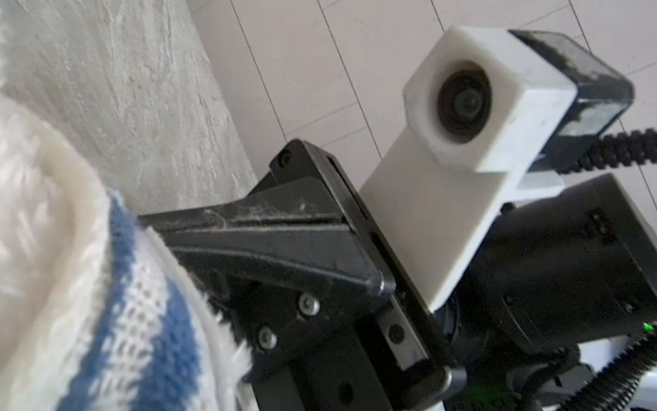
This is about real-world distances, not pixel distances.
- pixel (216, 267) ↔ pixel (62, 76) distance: 312mm
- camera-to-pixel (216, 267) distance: 133mm
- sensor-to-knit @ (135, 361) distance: 65mm
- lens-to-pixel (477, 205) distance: 151mm
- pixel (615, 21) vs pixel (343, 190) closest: pixel (343, 190)
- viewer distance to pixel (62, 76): 342mm
